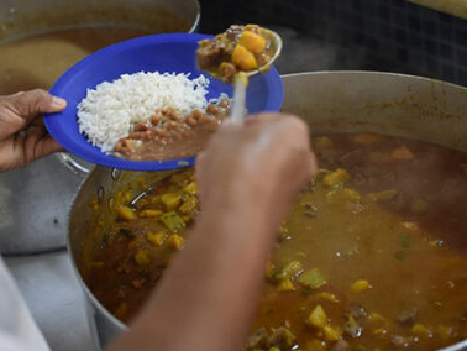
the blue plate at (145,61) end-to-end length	225 millimetres
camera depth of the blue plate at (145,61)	1068 millimetres
